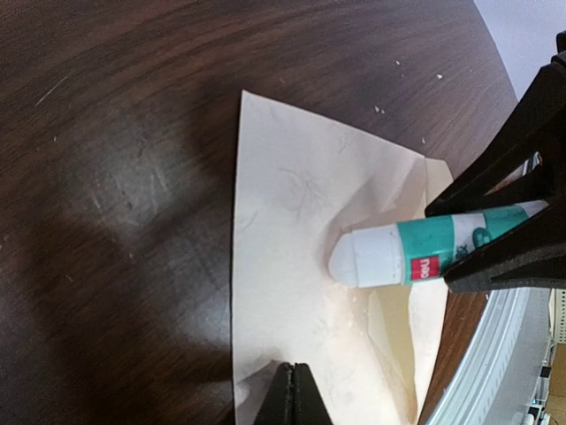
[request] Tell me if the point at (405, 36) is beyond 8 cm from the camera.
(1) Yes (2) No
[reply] (1) Yes
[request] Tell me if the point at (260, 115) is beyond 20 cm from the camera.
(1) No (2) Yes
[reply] (1) No
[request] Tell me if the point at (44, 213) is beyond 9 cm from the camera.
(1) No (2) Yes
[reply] (1) No
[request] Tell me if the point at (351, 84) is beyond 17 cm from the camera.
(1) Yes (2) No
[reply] (2) No
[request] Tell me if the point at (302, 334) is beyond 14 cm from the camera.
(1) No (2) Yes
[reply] (1) No
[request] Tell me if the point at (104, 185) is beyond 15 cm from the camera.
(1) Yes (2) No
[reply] (2) No
